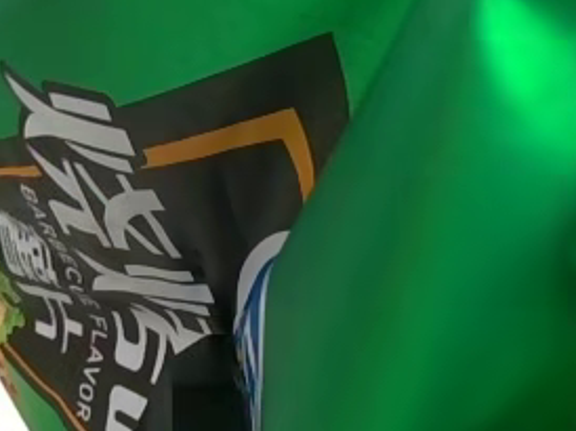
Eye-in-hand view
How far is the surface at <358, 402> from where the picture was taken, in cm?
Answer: The range from the camera to the surface at <358, 402> is 6.4cm.
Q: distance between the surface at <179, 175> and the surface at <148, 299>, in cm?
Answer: Taking depth into account, the surface at <179, 175> and the surface at <148, 299> are 2.4cm apart.
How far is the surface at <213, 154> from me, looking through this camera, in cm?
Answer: The estimated depth of the surface at <213, 154> from the camera is 7.7cm.
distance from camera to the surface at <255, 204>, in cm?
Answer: The surface at <255, 204> lies at roughly 7.6cm from the camera.
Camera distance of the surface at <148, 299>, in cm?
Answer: Looking through the camera, the surface at <148, 299> is about 10.0cm away.
